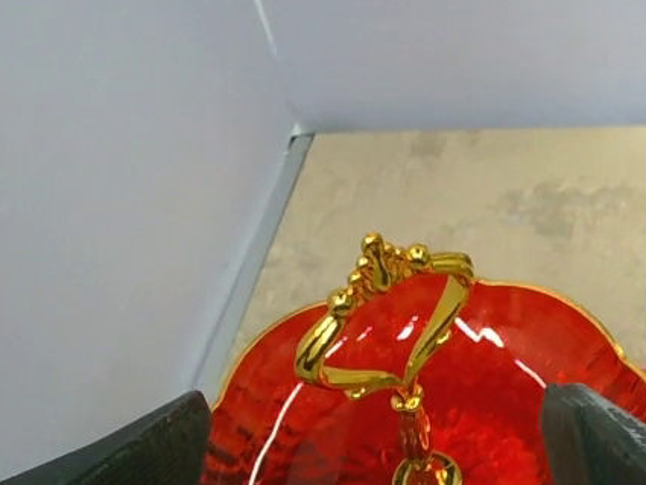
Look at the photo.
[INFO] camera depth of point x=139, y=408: 56.5 cm
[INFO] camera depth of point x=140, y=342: 57.1 cm
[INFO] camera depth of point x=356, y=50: 79.7 cm
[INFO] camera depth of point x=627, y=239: 60.6 cm
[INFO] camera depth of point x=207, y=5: 69.8 cm
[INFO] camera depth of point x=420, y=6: 73.5 cm
